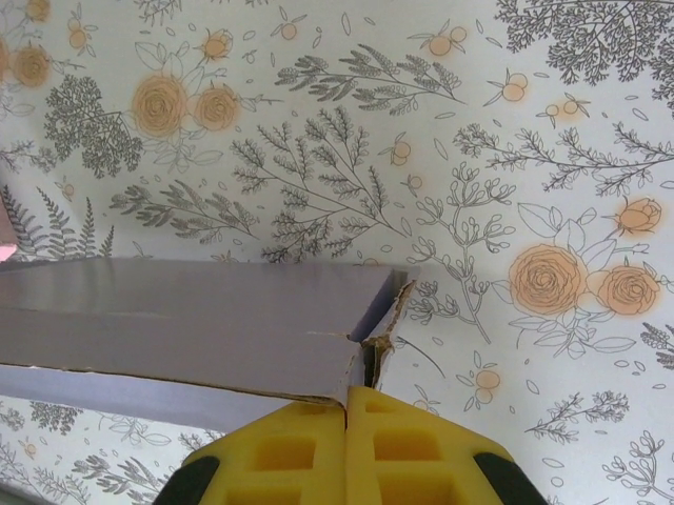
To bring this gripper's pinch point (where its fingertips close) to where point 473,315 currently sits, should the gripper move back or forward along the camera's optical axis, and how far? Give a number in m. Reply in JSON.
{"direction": "forward", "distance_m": 0.142}

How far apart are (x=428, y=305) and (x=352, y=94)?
13.1 centimetres

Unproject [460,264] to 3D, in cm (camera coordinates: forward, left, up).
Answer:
(23.4, -6.9, -0.7)

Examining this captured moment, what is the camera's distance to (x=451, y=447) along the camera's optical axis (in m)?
0.065

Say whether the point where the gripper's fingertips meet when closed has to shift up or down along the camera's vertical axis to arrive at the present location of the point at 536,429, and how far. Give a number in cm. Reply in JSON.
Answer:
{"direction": "down", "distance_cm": 6.6}

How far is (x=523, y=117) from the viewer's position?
0.725ft

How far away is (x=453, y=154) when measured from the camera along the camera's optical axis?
0.230 metres

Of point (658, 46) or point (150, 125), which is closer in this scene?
point (658, 46)

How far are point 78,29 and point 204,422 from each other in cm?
30.1

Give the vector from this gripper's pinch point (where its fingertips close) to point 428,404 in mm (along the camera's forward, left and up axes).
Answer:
(152, -51, -55)

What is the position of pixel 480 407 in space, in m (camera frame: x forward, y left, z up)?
(0.238, -0.082, -0.091)

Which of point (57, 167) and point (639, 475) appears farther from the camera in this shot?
point (57, 167)

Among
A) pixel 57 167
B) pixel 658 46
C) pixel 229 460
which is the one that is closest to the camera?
pixel 229 460

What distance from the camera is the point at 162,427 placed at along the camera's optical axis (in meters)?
0.286

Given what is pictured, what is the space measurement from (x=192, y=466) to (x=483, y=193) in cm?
20.7

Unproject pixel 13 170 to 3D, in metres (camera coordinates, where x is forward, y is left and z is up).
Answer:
(0.297, 0.239, 0.060)

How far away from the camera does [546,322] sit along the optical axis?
227 millimetres

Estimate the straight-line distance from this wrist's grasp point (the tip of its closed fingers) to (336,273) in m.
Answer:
0.141

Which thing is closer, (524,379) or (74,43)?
(524,379)

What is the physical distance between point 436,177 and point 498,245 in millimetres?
52

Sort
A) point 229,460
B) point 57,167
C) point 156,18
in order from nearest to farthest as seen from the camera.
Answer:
1. point 229,460
2. point 156,18
3. point 57,167

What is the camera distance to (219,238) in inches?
10.46

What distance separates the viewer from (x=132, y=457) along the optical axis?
295 millimetres

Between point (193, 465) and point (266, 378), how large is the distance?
2.5 centimetres

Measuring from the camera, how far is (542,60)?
21.7cm

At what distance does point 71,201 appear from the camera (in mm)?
289

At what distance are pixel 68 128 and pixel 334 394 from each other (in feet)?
0.986
